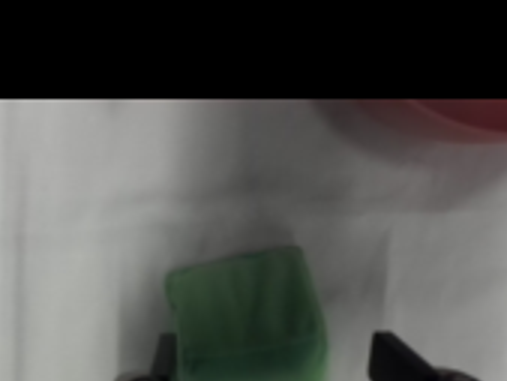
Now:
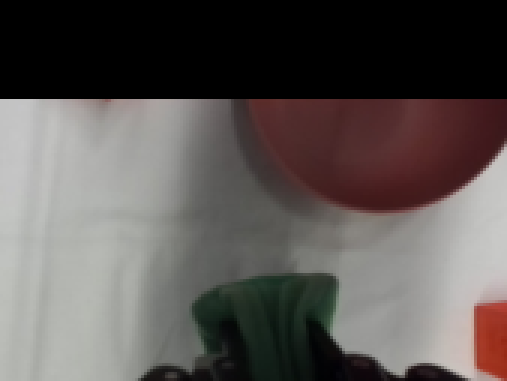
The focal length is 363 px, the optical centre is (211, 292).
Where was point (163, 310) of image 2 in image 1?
hidden
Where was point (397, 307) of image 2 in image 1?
out of view
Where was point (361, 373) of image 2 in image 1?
on the gripper
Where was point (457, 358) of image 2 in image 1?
out of view
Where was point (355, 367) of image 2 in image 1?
on the gripper
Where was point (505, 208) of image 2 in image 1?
out of view
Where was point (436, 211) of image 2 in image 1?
out of view
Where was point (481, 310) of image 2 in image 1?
out of view
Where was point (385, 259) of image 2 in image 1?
out of view
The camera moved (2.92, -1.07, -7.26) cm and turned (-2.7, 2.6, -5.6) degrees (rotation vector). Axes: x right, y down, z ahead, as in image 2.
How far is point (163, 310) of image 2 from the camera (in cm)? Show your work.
Same point in image 1: hidden, so can't triangulate
Depth ≈ 29.1 cm
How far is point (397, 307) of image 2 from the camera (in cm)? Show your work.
Same point in image 1: out of view, so can't triangulate
Depth ≈ 29.8 cm
